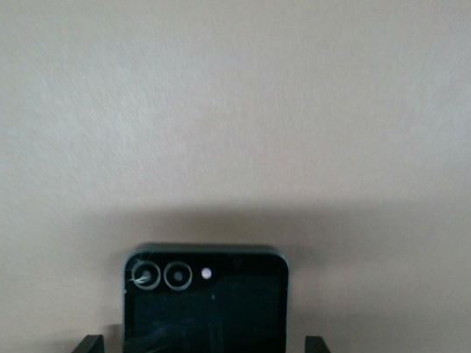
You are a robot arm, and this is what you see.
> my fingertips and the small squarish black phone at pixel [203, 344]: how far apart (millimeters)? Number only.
22
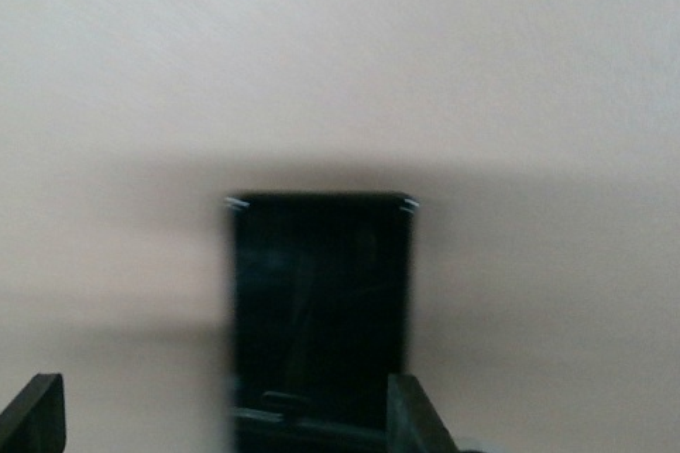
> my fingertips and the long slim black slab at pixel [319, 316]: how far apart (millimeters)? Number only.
48
